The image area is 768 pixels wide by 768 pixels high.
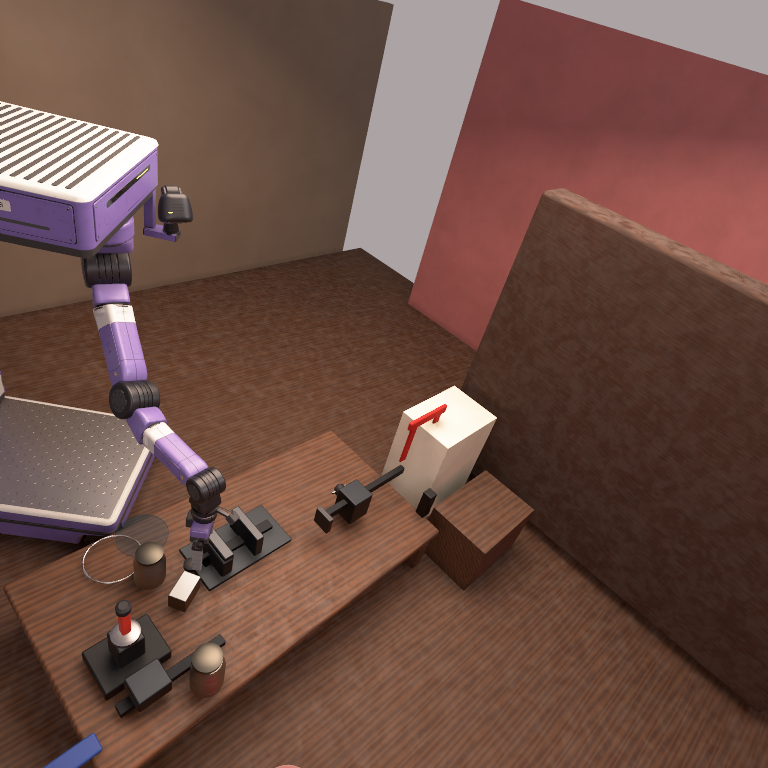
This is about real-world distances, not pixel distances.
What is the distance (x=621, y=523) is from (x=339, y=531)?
109.8 cm

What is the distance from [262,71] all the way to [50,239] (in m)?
2.255

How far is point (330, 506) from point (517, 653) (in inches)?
34.32

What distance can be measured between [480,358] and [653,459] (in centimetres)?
77.8

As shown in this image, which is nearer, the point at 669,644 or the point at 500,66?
the point at 669,644

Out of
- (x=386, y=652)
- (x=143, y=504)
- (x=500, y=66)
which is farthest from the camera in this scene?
(x=500, y=66)

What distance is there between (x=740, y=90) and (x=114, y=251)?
2.494m

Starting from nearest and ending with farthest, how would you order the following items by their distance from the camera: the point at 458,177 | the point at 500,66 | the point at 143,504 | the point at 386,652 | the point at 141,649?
the point at 141,649
the point at 386,652
the point at 143,504
the point at 500,66
the point at 458,177

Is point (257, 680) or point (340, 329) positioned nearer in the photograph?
point (257, 680)

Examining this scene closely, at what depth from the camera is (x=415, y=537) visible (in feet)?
6.686

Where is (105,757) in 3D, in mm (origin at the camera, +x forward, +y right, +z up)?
(1311, -666, -893)

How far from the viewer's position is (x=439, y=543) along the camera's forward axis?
7.144 feet

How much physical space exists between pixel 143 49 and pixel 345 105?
4.407 ft

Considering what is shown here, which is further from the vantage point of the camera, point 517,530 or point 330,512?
point 517,530

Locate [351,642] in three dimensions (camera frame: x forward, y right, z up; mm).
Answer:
(1898, -112, -895)

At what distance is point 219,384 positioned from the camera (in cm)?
277.0

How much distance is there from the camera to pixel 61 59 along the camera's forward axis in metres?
2.336

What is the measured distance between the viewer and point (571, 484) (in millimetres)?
2240

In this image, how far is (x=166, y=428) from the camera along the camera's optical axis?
1462 mm

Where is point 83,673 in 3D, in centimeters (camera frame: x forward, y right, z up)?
(143.7, -78.8, -75.9)

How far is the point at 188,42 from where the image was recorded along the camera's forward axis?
104.40 inches

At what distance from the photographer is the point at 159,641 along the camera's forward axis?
4.936 ft

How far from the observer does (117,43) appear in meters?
2.446
